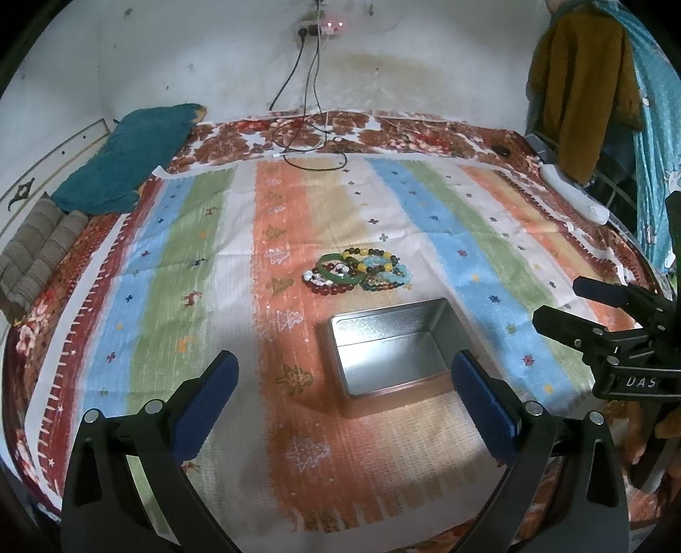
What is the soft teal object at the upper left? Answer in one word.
Pillow
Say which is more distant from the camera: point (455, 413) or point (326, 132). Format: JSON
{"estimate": "point (326, 132)"}
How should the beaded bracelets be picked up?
Lift them gently with a light grip so that the strings don't snap or tangle.
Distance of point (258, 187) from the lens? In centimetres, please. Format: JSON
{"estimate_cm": 55.7}
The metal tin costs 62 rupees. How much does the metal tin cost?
The metal tin costs 62 rupees.
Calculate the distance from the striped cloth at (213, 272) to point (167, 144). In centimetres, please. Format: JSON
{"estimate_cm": 64.2}
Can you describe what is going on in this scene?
Gripper arms with dark blue tips reach in over a bed or similar flat surface covered with colourful fabric. A small heap of beaded jewellery lies near an empty, open container in the middle. A pillow, hanging clothes and some loose cables can be seen around the edges.
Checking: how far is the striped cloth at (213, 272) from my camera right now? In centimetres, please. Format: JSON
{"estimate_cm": 37.0}
